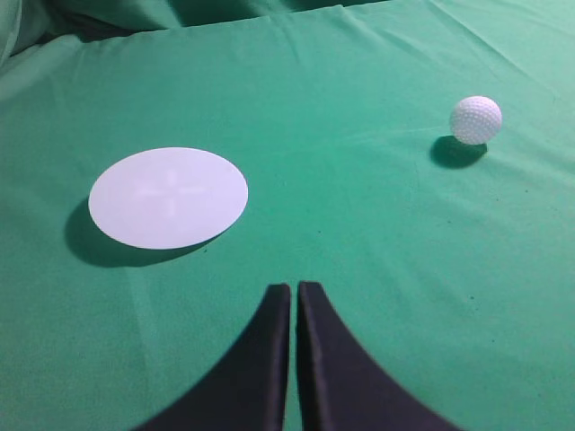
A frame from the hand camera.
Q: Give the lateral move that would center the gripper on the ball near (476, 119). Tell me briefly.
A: Around 0.145 m to the right.
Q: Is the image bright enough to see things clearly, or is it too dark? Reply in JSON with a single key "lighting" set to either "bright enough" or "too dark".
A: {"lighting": "bright enough"}
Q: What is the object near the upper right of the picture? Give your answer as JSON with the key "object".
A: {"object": "white ball with a dimpled look, like a golf ball"}
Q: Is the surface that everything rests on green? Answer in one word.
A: Yes
